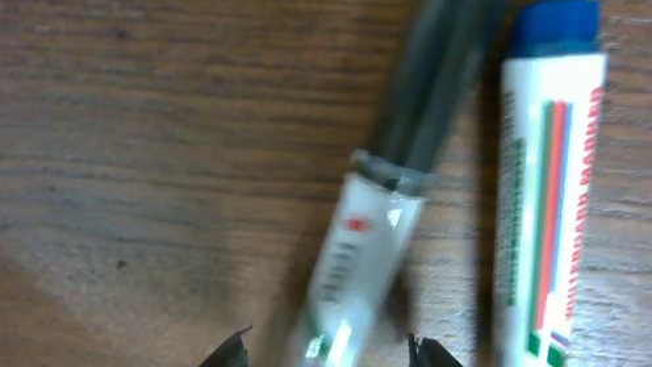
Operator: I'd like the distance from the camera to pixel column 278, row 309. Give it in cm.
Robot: 10.4
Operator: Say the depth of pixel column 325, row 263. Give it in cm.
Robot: 9.4
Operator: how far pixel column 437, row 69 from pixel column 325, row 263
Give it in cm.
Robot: 4.6
